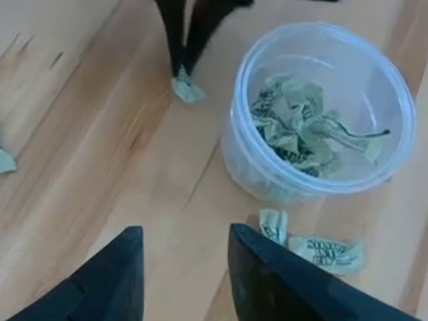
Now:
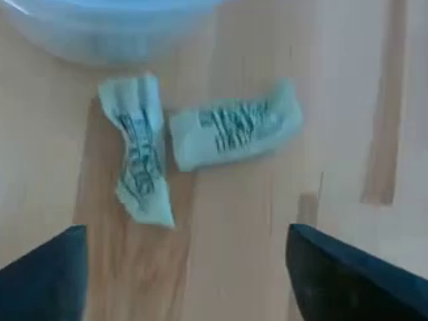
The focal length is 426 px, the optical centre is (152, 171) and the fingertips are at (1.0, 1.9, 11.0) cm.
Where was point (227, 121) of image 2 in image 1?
[321, 249]
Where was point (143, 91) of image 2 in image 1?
[280, 219]
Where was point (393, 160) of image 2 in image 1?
[414, 308]
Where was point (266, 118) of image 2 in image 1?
[343, 256]
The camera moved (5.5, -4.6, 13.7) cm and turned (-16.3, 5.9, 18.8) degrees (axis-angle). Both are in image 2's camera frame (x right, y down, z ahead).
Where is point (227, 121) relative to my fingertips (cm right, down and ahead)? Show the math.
Same point in image 1: (321, 249)
Lens distortion: small
Without the rotation = (321, 249) rotated by (16.3, -5.9, -18.8) degrees = (269, 78)
Parallax in y = 78 - 121 = -43 px
Pixels from centre = 78 - 171 = -93 px
Depth = (focal length * move down - pixels from centre * move ahead) / parallax = (426 * (-4.6) - (-93) * 13.7) / (-43) = (-1959.6 - (-1274.1)) / (-43) = -685.5 / (-43) = 15.9 cm
Right of the camera = (x - centre x) * depth / focal length = (227 - 152) * 15.9 / 426 = 2.8 cm
Down from the camera = (y - centre y) * depth / focal length = (121 - 171) * 15.9 / 426 = -1.9 cm
From the fingertips = (right, down, depth) - fingertips = (2.8, -1.9, 15.9) - (1.0, 1.9, 11.0) = (1.8, -3.8, 4.9) cm
Between the fingers? no
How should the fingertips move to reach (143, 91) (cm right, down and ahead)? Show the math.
Same point in image 1: (280, 219)
Lens distortion: small
Without the rotation = (280, 219) rotated by (16.3, -5.9, -18.8) degrees = (225, 62)
Parallax in x = 225 - 143 = 82 px
Pixels from centre = 225 - 152 = 73 px
Depth = (focal length * move right - pixels from centre * move ahead) / parallax = (426 * 5.5 - 73 * 13.7) / 82 = (2343 - 1000.1) / 82 = 1342.9 / 82 = 16.4 cm
Right of the camera = (x - centre x) * depth / focal length = (143 - 152) * 16.4 / 426 = -0.3 cm
Down from the camera = (y - centre y) * depth / focal length = (91 - 171) * 16.4 / 426 = -3.1 cm
From the fingertips = (right, down, depth) - fingertips = (-0.3, -3.1, 16.4) - (1.0, 1.9, 11.0) = (-1.3, -5.0, 5.4) cm
Between the fingers? no
